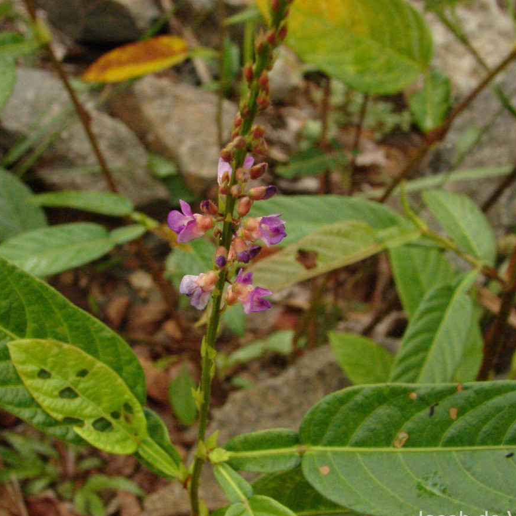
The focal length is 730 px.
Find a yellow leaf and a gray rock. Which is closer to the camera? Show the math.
Yellow leaf: at (136, 59), depth ≈ 33.9 cm
Gray rock: at (75, 141), depth ≈ 43.9 cm
Comparison: 33.9 < 43.9
Closer to the camera: yellow leaf
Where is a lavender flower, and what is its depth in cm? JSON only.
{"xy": [188, 223], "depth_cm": 17.8}
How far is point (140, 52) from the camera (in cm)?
34.1
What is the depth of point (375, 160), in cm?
51.8
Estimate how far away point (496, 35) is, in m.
0.531
